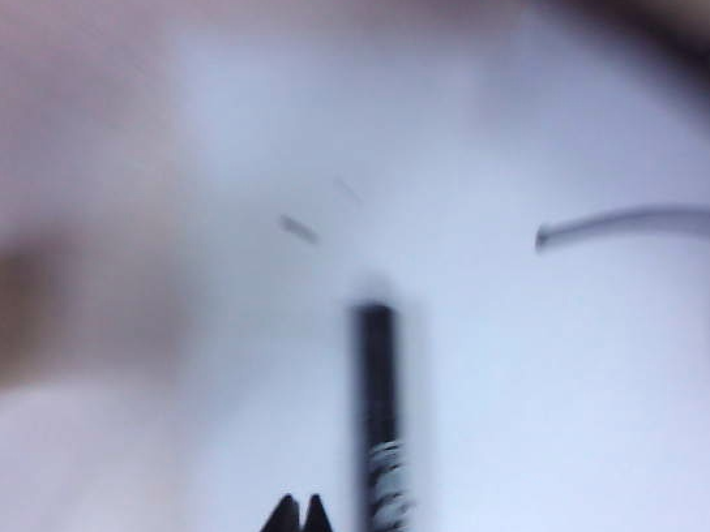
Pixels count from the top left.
**What's the camera depth reading for the point at column 450, row 384?
A) 50.4cm B) 23.0cm**
B

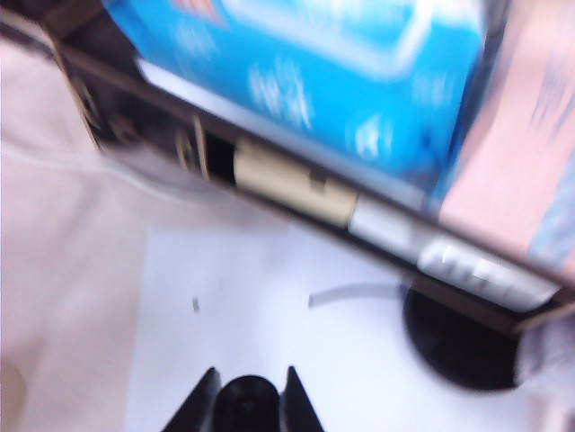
**What's the camera depth reading for the point at column 161, row 171?
A) 35.2cm B) 24.6cm**
A

